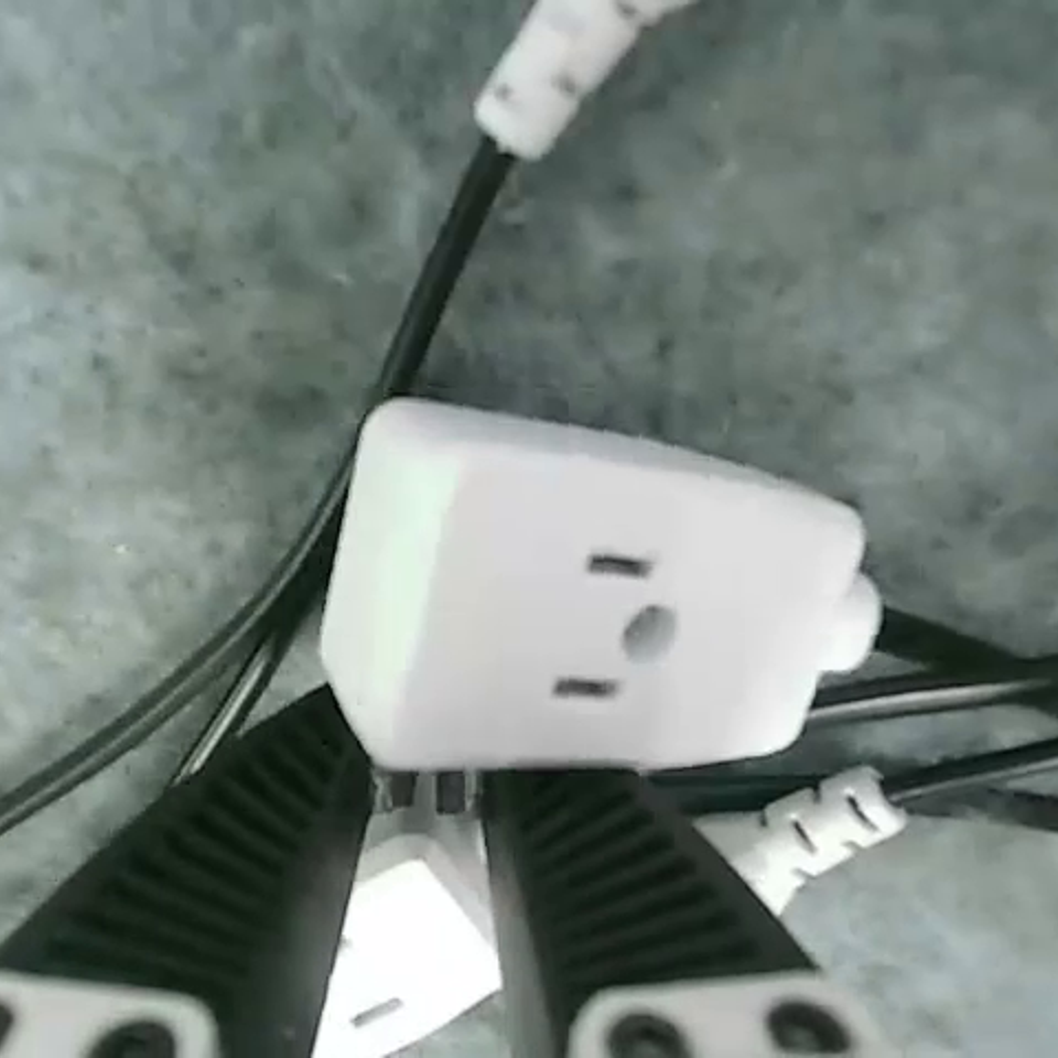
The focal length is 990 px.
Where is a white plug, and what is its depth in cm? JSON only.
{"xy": [558, 594], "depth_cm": 9.0}
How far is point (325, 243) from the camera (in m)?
0.099
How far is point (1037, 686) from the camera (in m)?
0.116
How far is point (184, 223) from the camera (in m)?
0.098
